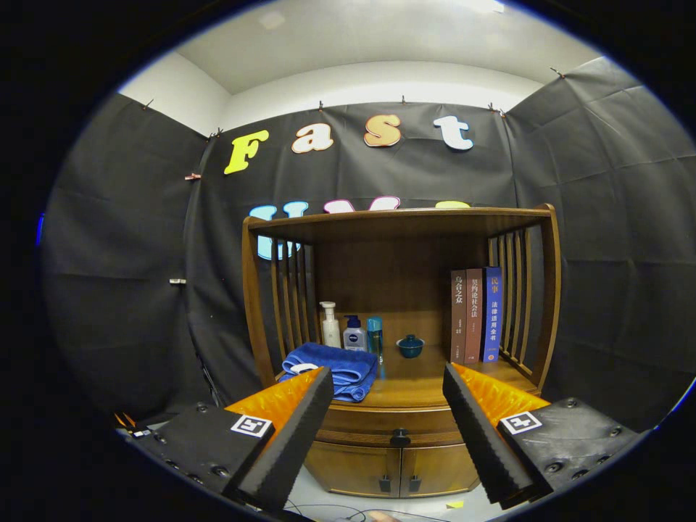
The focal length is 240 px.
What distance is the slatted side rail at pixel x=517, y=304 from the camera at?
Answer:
Looks like 41.1cm.
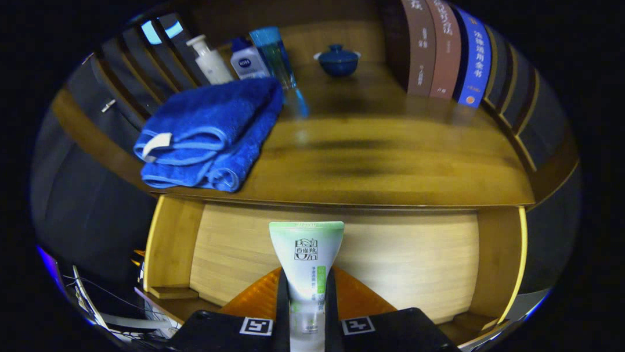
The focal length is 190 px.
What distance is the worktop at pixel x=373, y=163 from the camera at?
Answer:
Looks like 17.3cm.
